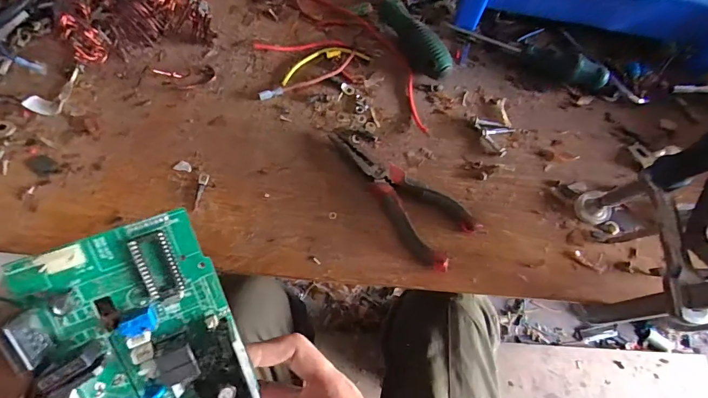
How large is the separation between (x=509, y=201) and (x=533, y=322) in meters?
0.816

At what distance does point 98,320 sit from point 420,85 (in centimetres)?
33.4

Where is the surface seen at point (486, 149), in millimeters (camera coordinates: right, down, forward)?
(128, -48, 387)

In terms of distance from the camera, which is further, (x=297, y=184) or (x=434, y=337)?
(x=434, y=337)

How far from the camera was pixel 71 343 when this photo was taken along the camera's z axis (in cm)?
20.9

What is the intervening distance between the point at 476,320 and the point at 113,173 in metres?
0.418

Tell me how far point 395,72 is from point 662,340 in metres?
1.103

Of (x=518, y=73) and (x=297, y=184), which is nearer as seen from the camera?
(x=297, y=184)

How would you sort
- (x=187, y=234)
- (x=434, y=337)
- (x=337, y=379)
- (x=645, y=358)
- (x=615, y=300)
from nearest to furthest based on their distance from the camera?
(x=187, y=234)
(x=337, y=379)
(x=615, y=300)
(x=434, y=337)
(x=645, y=358)

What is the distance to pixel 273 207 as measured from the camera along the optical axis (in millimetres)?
351

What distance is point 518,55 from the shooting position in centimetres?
41.6

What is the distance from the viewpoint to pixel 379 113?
39.2 centimetres

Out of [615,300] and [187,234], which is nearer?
[187,234]

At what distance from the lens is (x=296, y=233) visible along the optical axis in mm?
344

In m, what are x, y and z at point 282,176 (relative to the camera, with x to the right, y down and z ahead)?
(-0.065, -0.021, 0.361)

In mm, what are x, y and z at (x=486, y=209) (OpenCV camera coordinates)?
(120, 9, 362)

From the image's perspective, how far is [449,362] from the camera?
447 mm

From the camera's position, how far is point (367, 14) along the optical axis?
0.438m

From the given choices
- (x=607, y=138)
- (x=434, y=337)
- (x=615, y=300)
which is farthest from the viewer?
(x=434, y=337)

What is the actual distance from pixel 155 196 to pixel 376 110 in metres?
0.218

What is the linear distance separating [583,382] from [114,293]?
110.6 centimetres

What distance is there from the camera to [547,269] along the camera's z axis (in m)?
0.344

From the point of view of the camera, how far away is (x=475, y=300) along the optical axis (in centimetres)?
51.0
